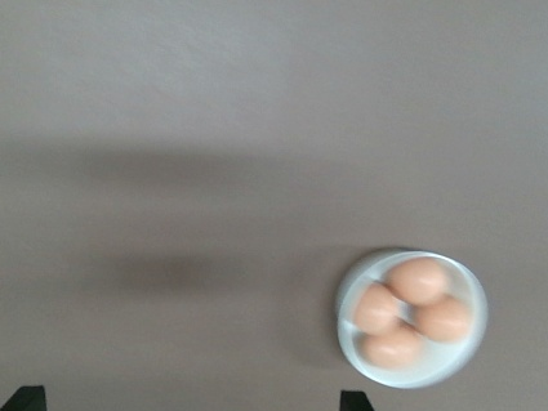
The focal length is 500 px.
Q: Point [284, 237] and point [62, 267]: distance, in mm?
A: 187 mm
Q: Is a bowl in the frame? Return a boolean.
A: True
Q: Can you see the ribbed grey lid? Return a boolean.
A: False
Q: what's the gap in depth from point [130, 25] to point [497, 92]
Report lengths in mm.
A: 69 mm
